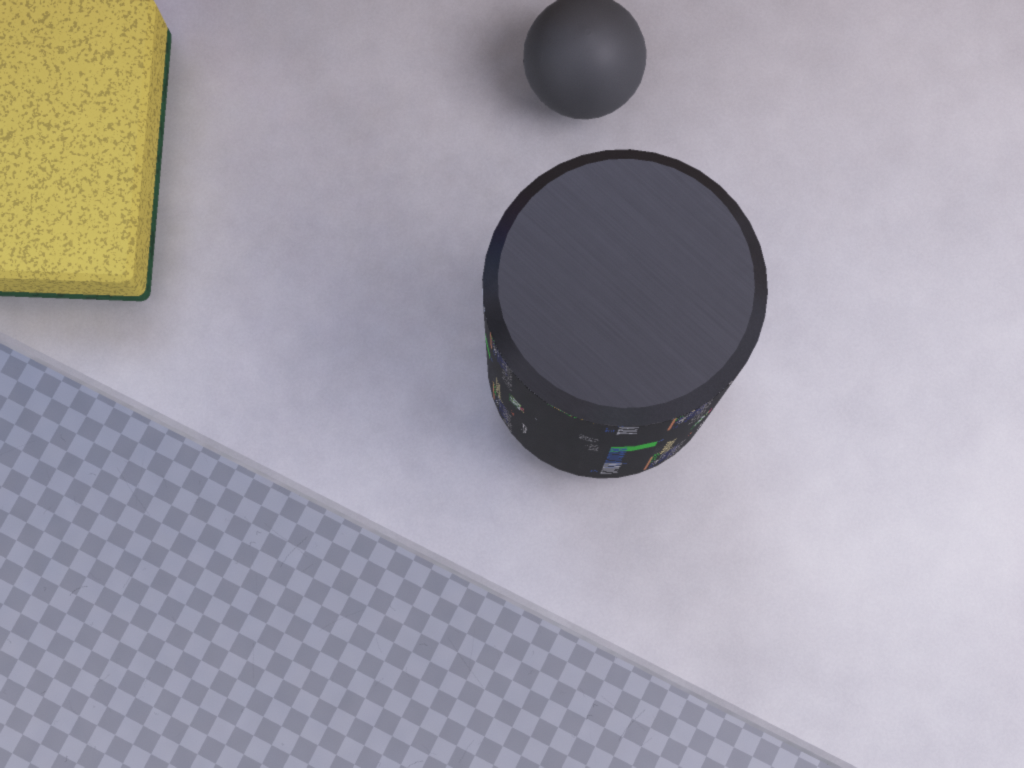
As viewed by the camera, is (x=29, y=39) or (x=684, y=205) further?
(x=29, y=39)

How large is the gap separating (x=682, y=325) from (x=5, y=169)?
22.9 centimetres

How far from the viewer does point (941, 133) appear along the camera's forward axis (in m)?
0.536

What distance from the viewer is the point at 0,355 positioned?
3.982ft

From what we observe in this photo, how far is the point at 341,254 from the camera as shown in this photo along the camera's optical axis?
1.732 feet

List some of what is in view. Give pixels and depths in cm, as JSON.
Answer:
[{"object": "ball", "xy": [584, 57], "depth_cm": 50.0}]

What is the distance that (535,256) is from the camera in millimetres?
414

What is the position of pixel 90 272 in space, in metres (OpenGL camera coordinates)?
(-0.130, 0.035, -0.498)

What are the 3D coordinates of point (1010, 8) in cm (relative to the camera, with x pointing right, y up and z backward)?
(16.9, 12.7, -54.5)

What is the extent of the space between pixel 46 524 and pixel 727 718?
0.519 metres

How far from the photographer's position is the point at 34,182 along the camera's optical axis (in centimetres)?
50.4

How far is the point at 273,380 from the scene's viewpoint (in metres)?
0.520

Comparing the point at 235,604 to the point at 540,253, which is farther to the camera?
the point at 235,604

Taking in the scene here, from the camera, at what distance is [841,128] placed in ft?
1.760

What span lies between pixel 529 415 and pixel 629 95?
0.126 metres

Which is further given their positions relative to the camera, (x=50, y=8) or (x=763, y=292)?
(x=50, y=8)

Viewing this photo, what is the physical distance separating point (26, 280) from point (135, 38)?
8.5 cm

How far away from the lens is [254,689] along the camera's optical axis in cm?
116.7
